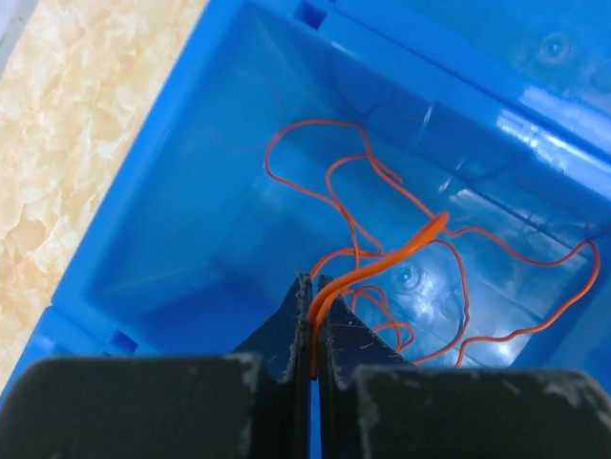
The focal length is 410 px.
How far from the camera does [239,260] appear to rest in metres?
0.26

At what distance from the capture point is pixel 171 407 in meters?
0.03

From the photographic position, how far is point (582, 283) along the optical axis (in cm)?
22.5

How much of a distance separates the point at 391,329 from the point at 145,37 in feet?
0.82

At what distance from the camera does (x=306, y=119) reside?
0.25m

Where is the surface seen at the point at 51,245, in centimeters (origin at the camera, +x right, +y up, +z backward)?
(-18.3, -1.1, -29.9)

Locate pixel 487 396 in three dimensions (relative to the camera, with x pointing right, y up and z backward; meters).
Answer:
(0.014, -0.013, -0.031)

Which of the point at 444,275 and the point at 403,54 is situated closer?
the point at 403,54

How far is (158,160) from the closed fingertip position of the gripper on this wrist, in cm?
7.7

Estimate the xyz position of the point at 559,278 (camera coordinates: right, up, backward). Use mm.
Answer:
(144, -28, -228)

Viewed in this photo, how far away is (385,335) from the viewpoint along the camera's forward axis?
9.74 inches

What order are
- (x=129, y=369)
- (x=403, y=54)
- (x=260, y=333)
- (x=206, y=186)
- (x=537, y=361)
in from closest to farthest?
(x=129, y=369) < (x=260, y=333) < (x=403, y=54) < (x=206, y=186) < (x=537, y=361)

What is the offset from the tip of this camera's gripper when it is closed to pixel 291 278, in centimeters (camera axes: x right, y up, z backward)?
(-1.2, -1.1, -10.9)

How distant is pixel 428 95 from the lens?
13.6 centimetres

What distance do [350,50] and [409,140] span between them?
82 millimetres

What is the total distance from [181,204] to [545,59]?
21.2 centimetres

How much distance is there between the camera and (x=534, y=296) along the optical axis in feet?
0.76

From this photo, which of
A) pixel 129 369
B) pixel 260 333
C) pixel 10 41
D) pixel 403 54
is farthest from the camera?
pixel 10 41

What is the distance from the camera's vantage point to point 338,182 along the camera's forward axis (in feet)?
0.82

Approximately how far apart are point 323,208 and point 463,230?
0.272 feet

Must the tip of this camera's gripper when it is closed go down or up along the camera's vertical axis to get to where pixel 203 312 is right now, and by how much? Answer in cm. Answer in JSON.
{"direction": "down", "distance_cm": 2.3}

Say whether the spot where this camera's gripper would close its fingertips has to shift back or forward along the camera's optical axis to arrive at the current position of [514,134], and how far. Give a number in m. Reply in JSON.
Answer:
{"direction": "back", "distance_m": 0.019}

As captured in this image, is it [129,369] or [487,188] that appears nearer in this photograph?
[129,369]

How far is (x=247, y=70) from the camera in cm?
17.4

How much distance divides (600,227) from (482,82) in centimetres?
7.9

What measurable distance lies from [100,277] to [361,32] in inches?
5.38

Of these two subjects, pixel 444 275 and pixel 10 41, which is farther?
pixel 10 41
